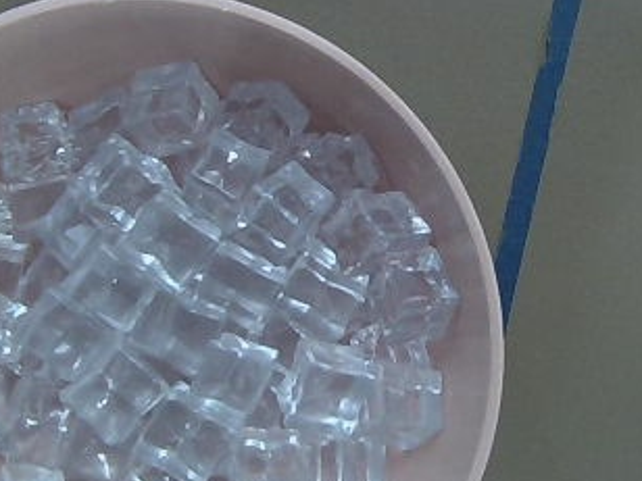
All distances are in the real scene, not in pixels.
distance from the point at (132, 209) to the point at (297, 165) is roughly 54 millimeters
The vector from the point at (128, 82) to the point at (547, 196) has a length of 157 millimeters.
The photo places the point at (132, 209) at a depth of 309 millimeters.
The point at (319, 159) lies at a distance from the point at (411, 425) of about 90 millimeters.
The point at (128, 82) is at a depth of 323 millimeters.
